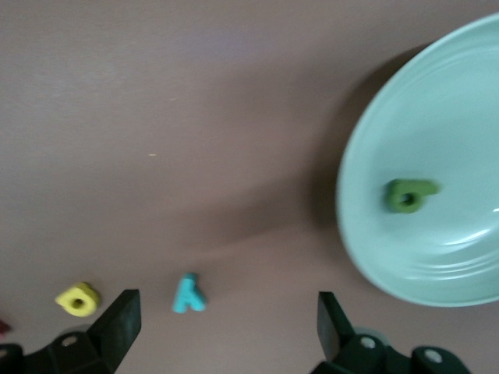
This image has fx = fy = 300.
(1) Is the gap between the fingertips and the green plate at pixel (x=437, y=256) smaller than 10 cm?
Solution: nope
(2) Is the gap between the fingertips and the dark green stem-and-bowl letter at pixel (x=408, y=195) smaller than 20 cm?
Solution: yep
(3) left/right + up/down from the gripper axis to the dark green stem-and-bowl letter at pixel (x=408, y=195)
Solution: 12.3 cm to the right, 4.9 cm up
